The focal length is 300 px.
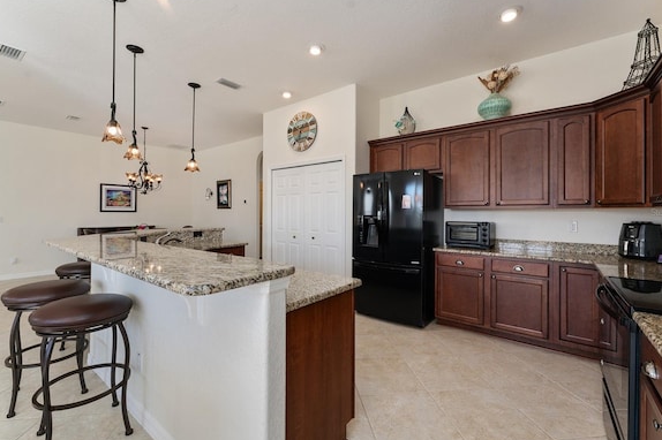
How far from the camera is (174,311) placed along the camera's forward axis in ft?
5.01

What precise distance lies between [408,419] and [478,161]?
2.55m

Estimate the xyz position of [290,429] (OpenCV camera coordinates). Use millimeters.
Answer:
(-172, 869, 1275)

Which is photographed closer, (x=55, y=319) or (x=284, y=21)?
(x=55, y=319)

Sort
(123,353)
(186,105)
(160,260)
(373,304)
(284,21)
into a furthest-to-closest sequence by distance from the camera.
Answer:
1. (186,105)
2. (373,304)
3. (284,21)
4. (123,353)
5. (160,260)

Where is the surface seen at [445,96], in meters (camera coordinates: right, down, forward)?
(1.43, -1.56, 3.78)

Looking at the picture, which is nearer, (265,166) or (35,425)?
(35,425)

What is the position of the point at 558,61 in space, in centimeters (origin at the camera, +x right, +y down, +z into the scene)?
(233, -163, 311)

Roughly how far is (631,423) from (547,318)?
1553mm

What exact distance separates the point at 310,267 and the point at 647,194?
343cm

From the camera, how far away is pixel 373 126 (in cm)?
418

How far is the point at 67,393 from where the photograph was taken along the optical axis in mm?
2080

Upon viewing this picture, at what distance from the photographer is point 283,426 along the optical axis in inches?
47.8

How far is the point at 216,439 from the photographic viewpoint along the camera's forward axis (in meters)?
1.34

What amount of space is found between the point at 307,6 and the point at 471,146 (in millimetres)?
2155

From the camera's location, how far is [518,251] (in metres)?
3.16

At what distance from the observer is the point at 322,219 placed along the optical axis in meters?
4.15

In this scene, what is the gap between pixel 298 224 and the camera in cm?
443

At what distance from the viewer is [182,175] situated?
7.69 m

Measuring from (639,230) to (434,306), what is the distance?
186cm

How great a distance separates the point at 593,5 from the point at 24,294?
4.51 m

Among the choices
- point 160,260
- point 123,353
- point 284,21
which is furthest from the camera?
point 284,21
